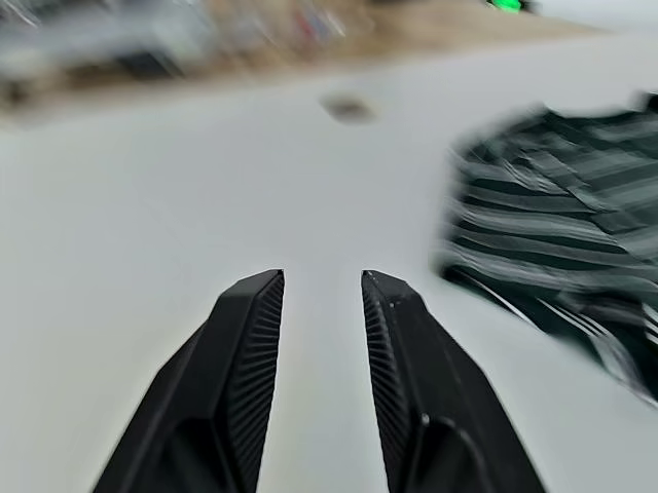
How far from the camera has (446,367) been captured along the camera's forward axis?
0.195 ft

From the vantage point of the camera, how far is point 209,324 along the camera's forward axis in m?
0.07

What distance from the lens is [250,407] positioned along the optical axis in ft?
0.20

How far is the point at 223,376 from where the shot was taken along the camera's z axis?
2.28 inches

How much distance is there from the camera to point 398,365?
5.9 cm

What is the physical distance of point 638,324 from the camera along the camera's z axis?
136mm
